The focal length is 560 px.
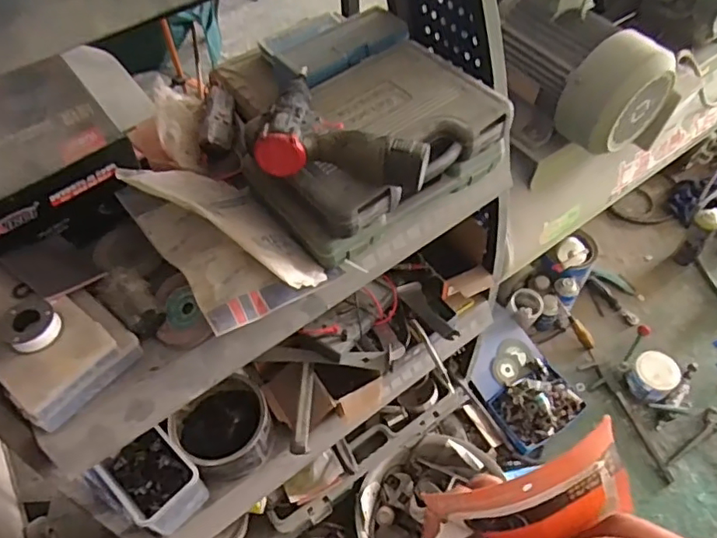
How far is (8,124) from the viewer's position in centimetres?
62.0

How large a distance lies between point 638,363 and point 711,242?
1.745 feet

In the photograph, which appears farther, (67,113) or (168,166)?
(168,166)

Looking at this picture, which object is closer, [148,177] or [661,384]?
[148,177]

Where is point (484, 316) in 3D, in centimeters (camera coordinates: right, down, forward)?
(25.1, 9.4, 112.7)

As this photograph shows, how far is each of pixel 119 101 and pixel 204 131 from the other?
152 mm

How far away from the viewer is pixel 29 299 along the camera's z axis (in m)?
0.627

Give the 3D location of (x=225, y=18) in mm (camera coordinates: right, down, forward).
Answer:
(-615, -1156, 2597)

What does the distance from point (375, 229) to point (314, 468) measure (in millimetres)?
688

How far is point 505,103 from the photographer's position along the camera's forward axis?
2.460 feet

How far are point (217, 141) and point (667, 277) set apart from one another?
150.8 centimetres

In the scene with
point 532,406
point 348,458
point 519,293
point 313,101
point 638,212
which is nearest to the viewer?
point 313,101

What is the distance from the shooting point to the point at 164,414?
65.9 cm

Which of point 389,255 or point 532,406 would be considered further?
point 532,406

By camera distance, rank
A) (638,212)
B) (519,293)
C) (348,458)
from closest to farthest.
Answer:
(348,458) < (519,293) < (638,212)

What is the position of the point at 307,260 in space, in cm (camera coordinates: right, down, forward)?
(-6.5, -1.1, 71.7)

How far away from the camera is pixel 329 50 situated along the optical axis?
0.840 metres

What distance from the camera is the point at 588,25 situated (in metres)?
1.150

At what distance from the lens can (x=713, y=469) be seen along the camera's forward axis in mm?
1388

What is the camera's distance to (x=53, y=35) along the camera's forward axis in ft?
1.566

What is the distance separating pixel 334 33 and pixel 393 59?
0.125 meters

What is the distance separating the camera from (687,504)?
132.8 centimetres

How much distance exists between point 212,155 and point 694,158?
70.25 inches
